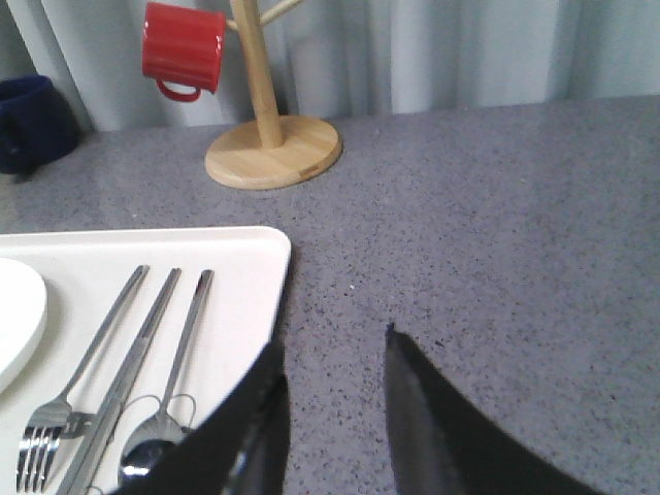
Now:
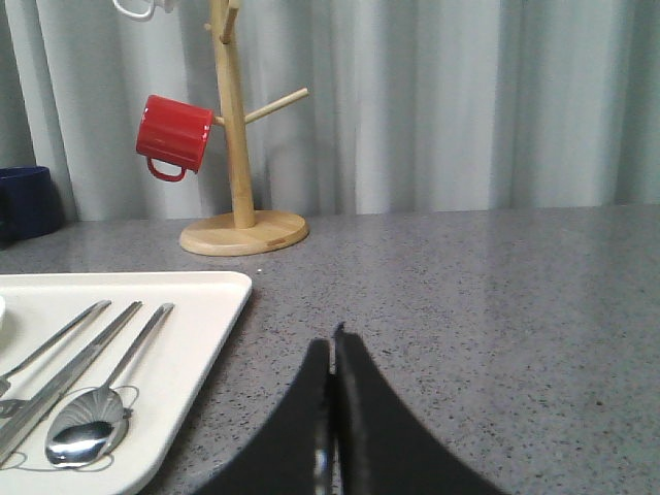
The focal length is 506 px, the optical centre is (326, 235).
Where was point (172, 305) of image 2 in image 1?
[212, 274]
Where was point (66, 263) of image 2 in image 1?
[94, 202]
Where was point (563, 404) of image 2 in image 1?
[628, 425]
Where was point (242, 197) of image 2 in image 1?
[267, 115]
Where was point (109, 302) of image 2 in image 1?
[148, 268]
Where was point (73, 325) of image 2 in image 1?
[117, 306]
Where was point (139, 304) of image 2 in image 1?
[178, 272]
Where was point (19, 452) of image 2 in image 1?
[94, 486]
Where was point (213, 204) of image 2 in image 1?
[235, 108]
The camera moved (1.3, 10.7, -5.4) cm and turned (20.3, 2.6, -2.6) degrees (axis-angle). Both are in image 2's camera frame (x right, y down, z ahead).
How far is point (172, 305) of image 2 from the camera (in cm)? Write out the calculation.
Same point in image 1: (212, 274)
Lens distortion: small
Corrected for the turn = (212, 274) rotated by (-20.3, -2.6, 2.6) degrees = (169, 463)
Disparity in y = 463 - 305 = 158 px
Pixels from centre = 463 - 235 = 228 px
Depth = (focal length * move down - pixels from centre * move ahead) / disparity = (506 * 10.7 - 228 * (-5.4)) / 158 = (5414.2 - (-1231.2)) / 158 = 6645.4 / 158 = 42.1 cm
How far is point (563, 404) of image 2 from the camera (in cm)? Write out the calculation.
Same point in image 1: (628, 425)
Lens distortion: small
Corrected for the turn = (628, 425) rotated by (-20.3, -2.6, 2.6) degrees = (650, 680)
Disparity in y = 680 - 404 = 276 px
Pixels from centre = 680 - 235 = 445 px
Depth = (focal length * move down - pixels from centre * move ahead) / disparity = (506 * 10.7 - 445 * (-5.4)) / 276 = (5414.2 - (-2403)) / 276 = 7817.2 / 276 = 28.3 cm
